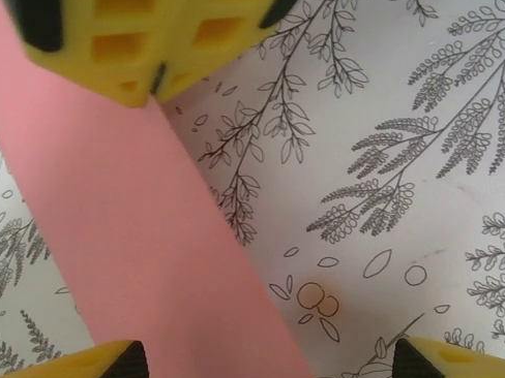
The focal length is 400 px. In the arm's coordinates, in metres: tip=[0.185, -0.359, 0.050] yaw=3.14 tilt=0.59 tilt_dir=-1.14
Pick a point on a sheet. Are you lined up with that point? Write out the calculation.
Sheet: at (478, 265)
Spot straight below the gripper: (300, 324)
Gap right in the image ≈ 0.052 m
Gap up in the image ≈ 0.018 m
Image right, in the arm's axes = (cos(yaw), sin(yaw)) = (cos(3.14), sin(3.14)) = (-1.000, 0.002)
Image up, in the arm's axes = (-sin(yaw), cos(yaw)) = (-0.002, -1.000)
Move = gap right × image right + gap up × image up = 0.052 × (-1.000, 0.002) + 0.018 × (-0.002, -1.000) = (-0.052, -0.018) m
New position = tip + move = (0.185, -0.359) + (-0.052, -0.018) = (0.133, -0.377) m
Length of the move = √((-0.052)² + (-0.018)²) = 0.055 m
Lined up (within 0.02 m)? 0.055 ≥ 0.02, so no
